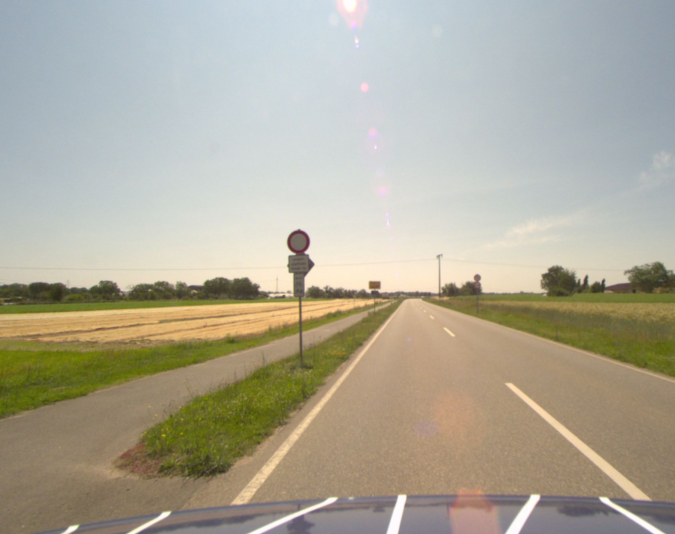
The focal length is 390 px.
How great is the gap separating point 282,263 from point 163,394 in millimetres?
3972

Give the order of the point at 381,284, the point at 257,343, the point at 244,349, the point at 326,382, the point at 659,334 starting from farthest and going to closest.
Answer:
the point at 381,284 → the point at 257,343 → the point at 244,349 → the point at 659,334 → the point at 326,382

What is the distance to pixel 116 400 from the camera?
27.4ft

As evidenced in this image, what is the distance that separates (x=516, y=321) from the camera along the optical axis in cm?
2146

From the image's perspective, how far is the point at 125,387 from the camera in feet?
31.9

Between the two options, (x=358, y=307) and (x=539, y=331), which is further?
(x=358, y=307)

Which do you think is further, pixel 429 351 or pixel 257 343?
pixel 257 343

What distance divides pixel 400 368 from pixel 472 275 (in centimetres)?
2520

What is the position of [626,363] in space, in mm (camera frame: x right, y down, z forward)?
(6744, 2210, 8013)

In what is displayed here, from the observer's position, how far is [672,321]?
993 cm

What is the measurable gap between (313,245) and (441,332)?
8.86 meters

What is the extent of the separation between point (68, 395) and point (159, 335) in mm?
24344

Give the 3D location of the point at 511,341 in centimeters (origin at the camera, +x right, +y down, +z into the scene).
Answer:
(623, 261, 1301)

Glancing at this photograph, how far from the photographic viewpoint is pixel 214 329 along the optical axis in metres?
34.7

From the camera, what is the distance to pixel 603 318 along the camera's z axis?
1390cm

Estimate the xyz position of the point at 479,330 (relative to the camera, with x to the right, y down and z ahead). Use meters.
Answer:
(6.73, 2.93, 17.51)

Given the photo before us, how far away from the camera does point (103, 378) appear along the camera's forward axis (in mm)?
10702

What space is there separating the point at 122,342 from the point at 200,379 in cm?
2053

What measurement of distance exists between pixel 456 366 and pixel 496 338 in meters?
6.37

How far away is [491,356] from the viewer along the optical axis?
981cm

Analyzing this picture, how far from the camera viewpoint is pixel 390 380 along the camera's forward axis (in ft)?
24.7

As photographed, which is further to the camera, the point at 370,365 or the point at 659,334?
the point at 659,334

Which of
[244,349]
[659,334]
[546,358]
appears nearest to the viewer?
[546,358]
